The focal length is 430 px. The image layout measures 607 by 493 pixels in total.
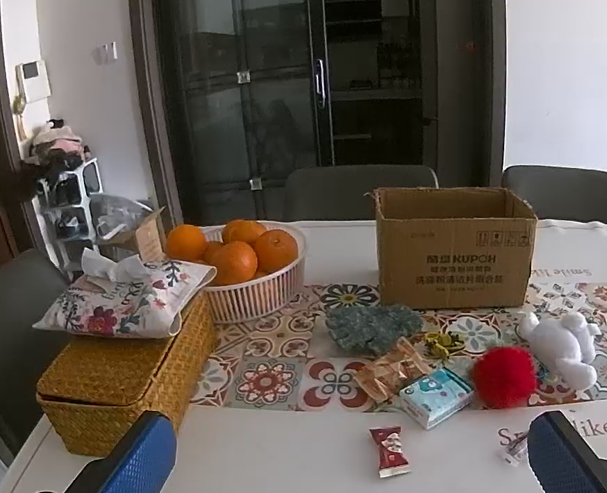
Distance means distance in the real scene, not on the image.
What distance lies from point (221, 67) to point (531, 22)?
1328 mm

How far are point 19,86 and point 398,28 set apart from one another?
1.80 m

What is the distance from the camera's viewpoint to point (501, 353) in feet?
1.44

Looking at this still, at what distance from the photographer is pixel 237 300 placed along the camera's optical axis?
63.1 cm

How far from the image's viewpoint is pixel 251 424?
18.27 inches

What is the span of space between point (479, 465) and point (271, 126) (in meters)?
1.71

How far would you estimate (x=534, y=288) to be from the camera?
0.65m

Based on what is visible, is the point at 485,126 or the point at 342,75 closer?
the point at 485,126

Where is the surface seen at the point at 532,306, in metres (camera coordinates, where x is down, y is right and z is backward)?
(0.090, 0.364, -0.608)

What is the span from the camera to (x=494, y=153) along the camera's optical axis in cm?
163.5

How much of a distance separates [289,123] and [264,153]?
18.7cm

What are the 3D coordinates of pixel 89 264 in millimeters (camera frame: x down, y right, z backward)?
(17, -282, -511)

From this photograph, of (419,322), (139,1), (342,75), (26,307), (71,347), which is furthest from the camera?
(342,75)

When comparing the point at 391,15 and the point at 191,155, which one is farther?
the point at 191,155

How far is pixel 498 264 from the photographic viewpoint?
578mm

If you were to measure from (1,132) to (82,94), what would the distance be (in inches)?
17.30

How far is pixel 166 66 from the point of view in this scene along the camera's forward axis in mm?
1801

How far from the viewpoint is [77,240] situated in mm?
1882

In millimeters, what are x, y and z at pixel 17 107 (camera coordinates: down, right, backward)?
(-690, -1367, -1618)

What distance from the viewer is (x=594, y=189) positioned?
921 millimetres

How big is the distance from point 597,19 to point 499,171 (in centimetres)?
84.8

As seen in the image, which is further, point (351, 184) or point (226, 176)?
point (226, 176)

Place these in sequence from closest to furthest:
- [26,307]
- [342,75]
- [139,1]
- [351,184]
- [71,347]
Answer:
[71,347] → [26,307] → [351,184] → [139,1] → [342,75]
